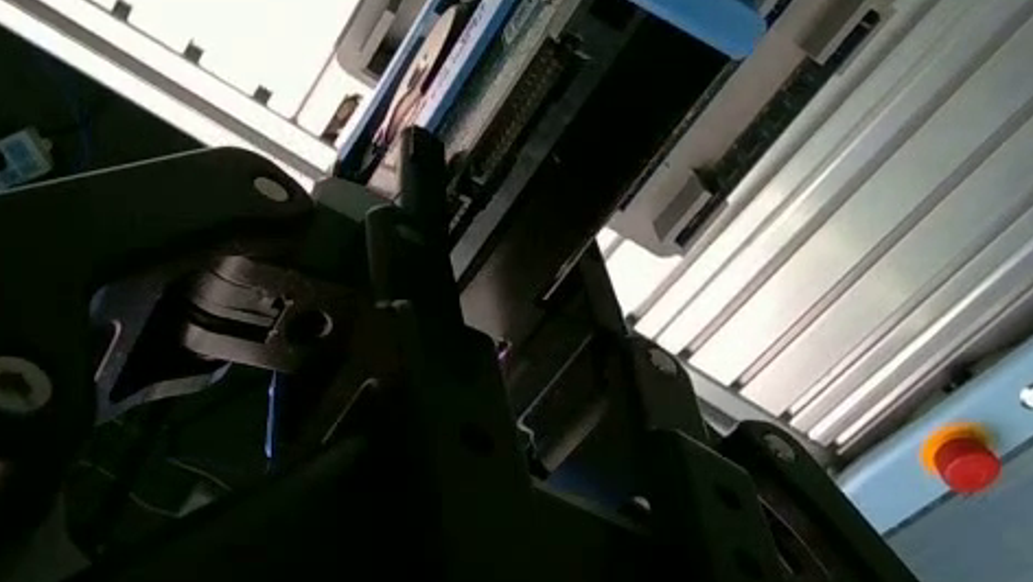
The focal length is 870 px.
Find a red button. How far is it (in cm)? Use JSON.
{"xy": [968, 467], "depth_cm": 45.8}
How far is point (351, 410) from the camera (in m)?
0.10
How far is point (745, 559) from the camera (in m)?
0.09
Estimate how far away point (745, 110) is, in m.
0.42
